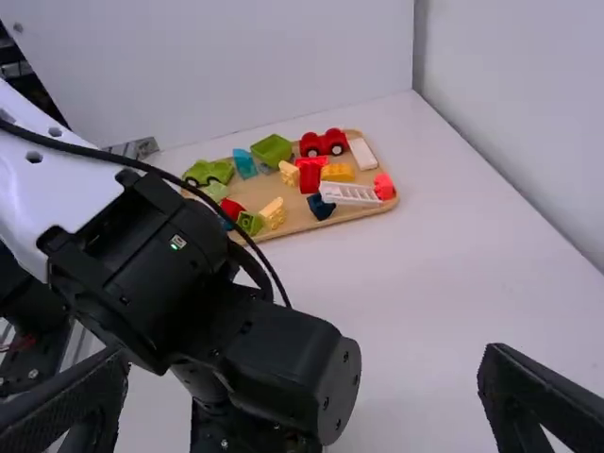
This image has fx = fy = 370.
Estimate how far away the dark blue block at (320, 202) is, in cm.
58.3
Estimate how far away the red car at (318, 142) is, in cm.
73.2
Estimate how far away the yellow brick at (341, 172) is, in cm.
66.2
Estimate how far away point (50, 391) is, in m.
0.069
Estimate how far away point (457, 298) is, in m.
0.462
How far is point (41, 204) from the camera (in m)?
0.163
